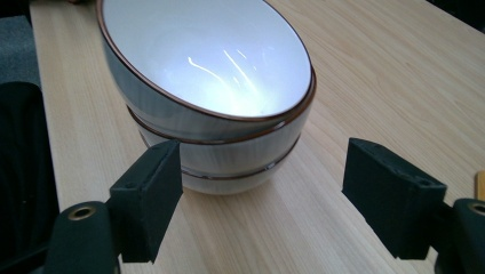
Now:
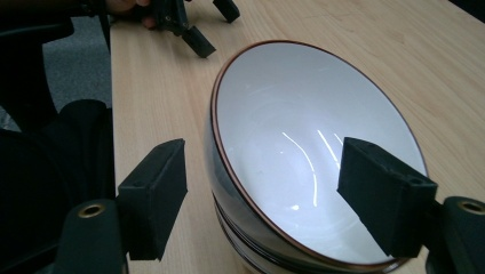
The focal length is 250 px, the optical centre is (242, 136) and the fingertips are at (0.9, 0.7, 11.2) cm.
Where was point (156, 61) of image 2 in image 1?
[84, 33]
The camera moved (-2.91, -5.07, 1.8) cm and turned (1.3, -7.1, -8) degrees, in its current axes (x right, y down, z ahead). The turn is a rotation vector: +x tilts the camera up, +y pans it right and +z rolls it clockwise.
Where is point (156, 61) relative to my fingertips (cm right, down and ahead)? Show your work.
In image 1: (84, 33)
Lens distortion: small
Without the rotation = (84, 33) rotated by (-1.3, 7.1, 8) degrees = (139, 28)
Shift in y = 28 - 61 = -33 px
Pixels from centre = 28 - 136 = -108 px
Depth = (focal length × move down - pixels from centre × move ahead) / shift = (250 × (-5.07) - (-108) × 1.8) / (-33) = (-1267.5 - (-194.4)) / (-33) = -1073.1 / (-33) = 32.5 cm
Right of the camera ≈ -11.2 cm
Down from the camera ≈ -9.9 cm
Offset = (right, down, depth) - fingertips = (-11.2, -9.9, 32.5) - (0.9, 0.7, 11.2) = (-12.1, -10.6, 21.3) cm
Is that point where the fingertips would close? no
